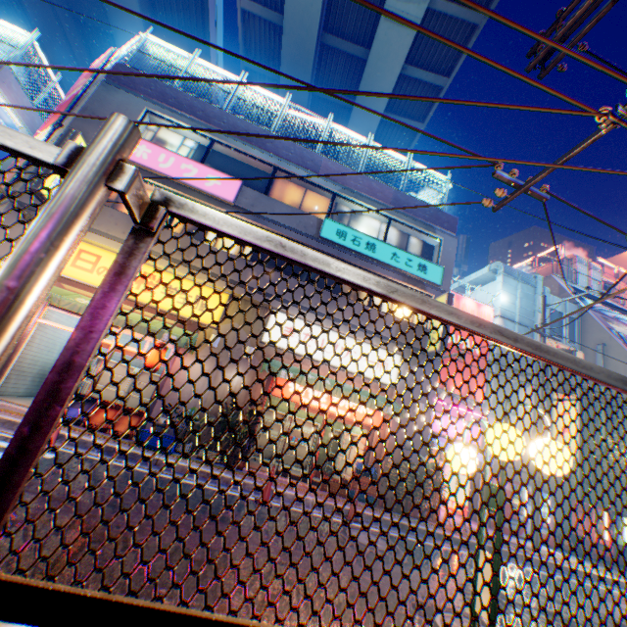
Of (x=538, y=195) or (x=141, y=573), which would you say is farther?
(x=538, y=195)

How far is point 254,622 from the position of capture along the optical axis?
0.83m

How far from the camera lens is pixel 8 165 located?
52.2 ft

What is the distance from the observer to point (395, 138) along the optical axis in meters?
25.3

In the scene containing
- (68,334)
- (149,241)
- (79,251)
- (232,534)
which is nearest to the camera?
(149,241)

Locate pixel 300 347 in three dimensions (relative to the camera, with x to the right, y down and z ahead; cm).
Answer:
(-49, 125, 1155)

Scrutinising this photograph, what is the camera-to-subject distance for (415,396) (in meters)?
12.1

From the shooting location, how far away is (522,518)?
1288 cm

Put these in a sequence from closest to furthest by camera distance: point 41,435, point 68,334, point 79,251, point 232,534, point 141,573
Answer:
point 41,435
point 141,573
point 232,534
point 79,251
point 68,334

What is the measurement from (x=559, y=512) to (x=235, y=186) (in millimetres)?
20346

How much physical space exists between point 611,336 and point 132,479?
24.1 m

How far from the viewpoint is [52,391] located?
835mm

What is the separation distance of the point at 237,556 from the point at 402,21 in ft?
20.9

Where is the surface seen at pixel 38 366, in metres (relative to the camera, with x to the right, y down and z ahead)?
(-9.61, 1.87, 10.96)

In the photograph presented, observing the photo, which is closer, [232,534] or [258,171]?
[232,534]

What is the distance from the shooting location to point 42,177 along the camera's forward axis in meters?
1.00

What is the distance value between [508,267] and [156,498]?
18.7 m

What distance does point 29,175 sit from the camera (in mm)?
10734

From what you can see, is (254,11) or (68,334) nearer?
(68,334)

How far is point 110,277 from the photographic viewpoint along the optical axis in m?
0.95

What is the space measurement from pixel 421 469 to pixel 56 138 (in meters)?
17.8

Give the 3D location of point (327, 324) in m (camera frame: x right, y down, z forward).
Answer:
(0.54, 0.43, 11.95)

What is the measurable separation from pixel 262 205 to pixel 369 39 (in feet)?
51.2
